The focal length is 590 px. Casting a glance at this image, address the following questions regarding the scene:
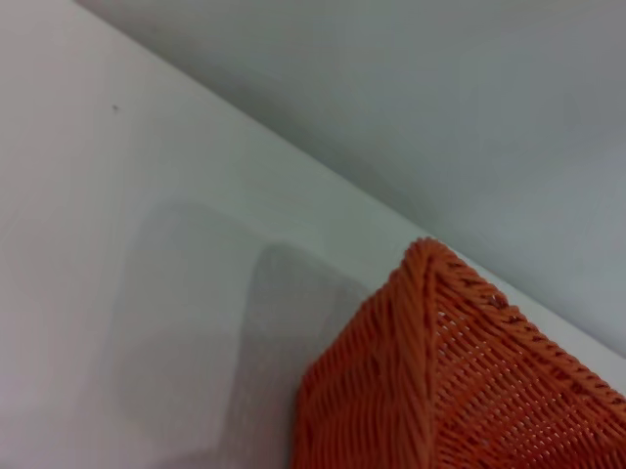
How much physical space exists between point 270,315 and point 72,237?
115mm

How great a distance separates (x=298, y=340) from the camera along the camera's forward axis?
1.124 feet

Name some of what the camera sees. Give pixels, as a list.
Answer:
- basket [440,371]

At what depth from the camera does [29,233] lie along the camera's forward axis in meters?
0.26

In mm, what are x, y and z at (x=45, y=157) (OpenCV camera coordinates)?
(-121, -37, 278)

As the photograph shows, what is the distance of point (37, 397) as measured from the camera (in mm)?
232

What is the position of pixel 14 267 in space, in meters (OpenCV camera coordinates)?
(-0.120, 0.012, 0.246)

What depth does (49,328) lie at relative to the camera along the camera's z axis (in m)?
0.25

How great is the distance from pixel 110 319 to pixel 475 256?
1.213 feet

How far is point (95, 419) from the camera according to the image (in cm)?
24.3

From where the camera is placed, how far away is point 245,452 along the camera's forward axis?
286 mm

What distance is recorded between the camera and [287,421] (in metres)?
0.31

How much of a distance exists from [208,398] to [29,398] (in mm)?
82

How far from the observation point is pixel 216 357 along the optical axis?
297mm

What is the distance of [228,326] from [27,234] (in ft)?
0.35
